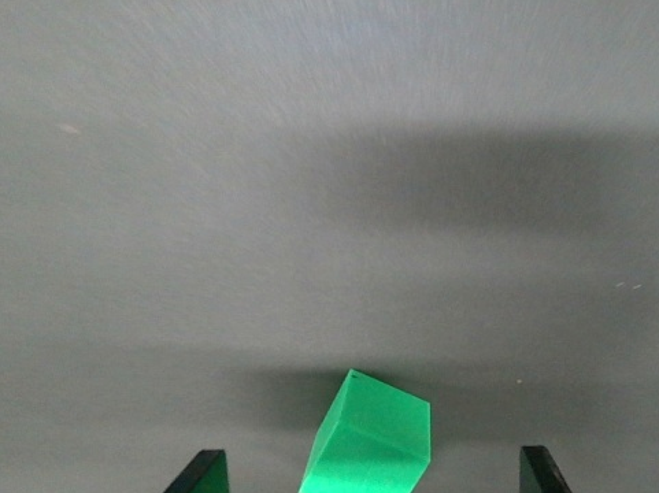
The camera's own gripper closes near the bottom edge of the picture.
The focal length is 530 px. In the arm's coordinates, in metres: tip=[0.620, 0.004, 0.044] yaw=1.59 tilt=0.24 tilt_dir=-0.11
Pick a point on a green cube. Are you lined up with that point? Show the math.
Green cube: at (370, 451)
Where the gripper would land: (379, 465)
Gap right in the picture ≈ -0.003 m
Gap up in the picture ≈ 0.006 m
Picture right, in the arm's axes = (cos(yaw), sin(yaw)) = (cos(1.59), sin(1.59)) = (-0.019, 1.000)
Picture up, in the arm's axes = (-sin(yaw), cos(yaw)) = (-1.000, -0.019)
Move = gap right × picture right + gap up × picture up = -0.003 × (-0.019, 1.000) + 0.006 × (-1.000, -0.019) = (-0.006, -0.003) m
Goal = tip + move = (0.620, 0.004) + (-0.006, -0.003) = (0.614, 0.001) m
Length of the move = √((-0.006)² + (-0.003)²) = 0.007 m
Lined up (within 0.02 m)? 0.007 < 0.02, so yes
